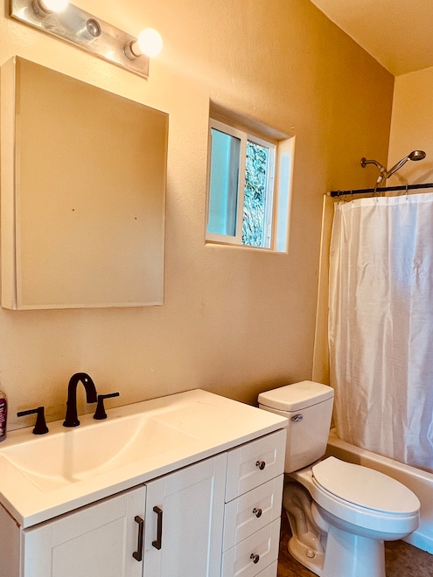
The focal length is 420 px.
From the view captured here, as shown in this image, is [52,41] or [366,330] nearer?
[52,41]

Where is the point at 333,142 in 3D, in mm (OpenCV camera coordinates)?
(660, -818, 2382)

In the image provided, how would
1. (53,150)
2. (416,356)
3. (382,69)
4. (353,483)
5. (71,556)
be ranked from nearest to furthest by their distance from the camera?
(71,556) < (53,150) < (353,483) < (416,356) < (382,69)

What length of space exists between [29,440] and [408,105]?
115 inches

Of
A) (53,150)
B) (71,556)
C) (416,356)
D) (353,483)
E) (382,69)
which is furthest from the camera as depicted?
(382,69)

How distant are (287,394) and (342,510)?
1.76ft

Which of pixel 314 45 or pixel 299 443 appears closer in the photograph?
pixel 299 443

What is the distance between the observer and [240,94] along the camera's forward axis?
1.87 m

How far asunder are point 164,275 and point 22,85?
0.74 meters

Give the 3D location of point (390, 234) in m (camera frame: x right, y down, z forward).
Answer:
(0.91, -0.28, 2.17)

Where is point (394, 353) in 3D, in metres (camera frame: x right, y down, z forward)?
(0.94, 0.35, 2.15)

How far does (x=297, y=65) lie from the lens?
2.13m

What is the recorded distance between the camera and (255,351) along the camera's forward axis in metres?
2.03

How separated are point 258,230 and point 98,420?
1.26 m

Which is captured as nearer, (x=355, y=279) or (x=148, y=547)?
(x=148, y=547)

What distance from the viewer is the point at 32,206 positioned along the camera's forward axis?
119 cm

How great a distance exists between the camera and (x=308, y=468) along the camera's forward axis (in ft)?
6.42

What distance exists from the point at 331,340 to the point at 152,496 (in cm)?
162

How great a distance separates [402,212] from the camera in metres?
2.12

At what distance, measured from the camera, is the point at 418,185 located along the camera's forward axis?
211cm

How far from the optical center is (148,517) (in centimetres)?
103

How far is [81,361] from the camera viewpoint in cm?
139

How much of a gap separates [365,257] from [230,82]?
3.68 ft
